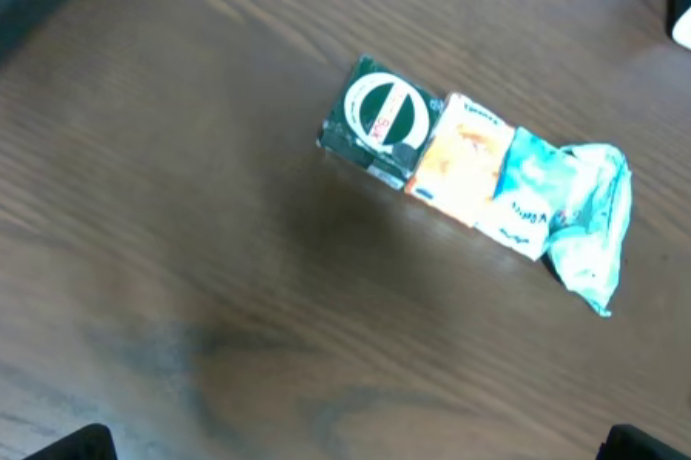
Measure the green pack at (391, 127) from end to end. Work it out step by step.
Physical size ~ 5.9 cm
Opposite edges: (340, 99), (425, 146)
Size in pixels = sqrt((425 - 340)**2 + (146 - 99)**2) = 97 px
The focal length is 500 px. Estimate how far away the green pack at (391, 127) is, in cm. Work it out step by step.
Depth = focal length * physical size / size in pixels = 500 * 5.9 / 97 = 30.4 cm
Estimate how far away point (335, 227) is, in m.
0.306
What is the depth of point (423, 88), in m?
0.351
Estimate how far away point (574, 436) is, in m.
0.317
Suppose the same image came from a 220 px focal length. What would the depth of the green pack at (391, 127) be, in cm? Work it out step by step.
Depth = focal length * physical size / size in pixels = 220 * 5.9 / 97 = 13.4 cm
